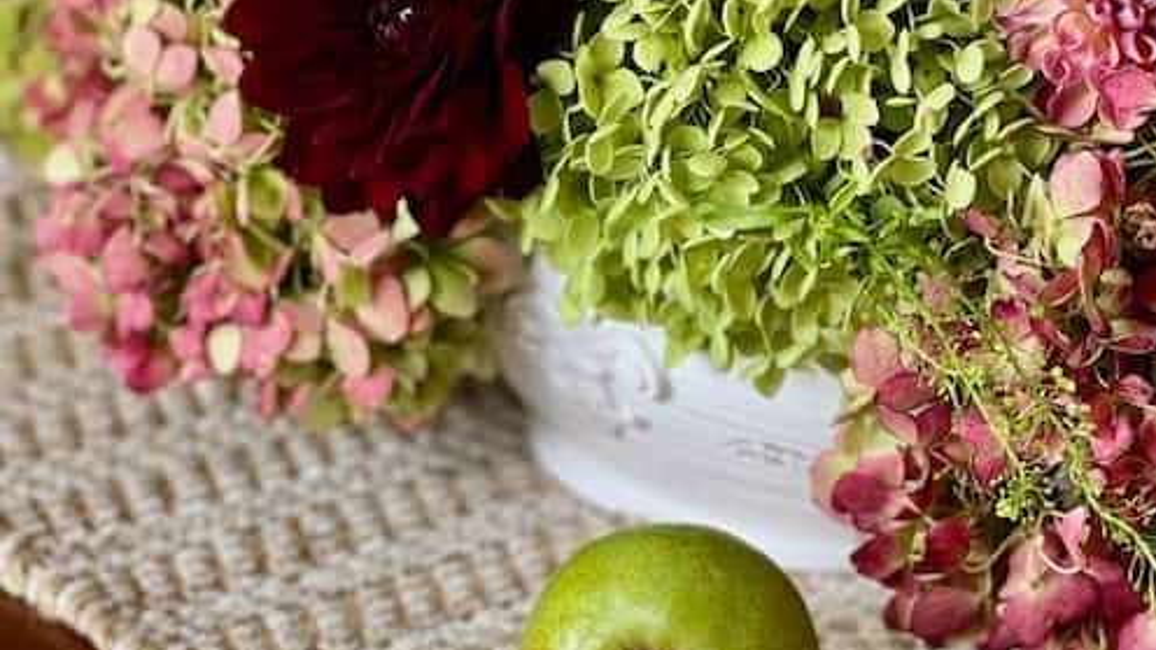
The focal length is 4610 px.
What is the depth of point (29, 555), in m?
1.173
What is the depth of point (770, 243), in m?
1.103
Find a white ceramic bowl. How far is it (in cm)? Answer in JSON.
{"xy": [672, 427], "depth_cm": 117.2}
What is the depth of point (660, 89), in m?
1.098
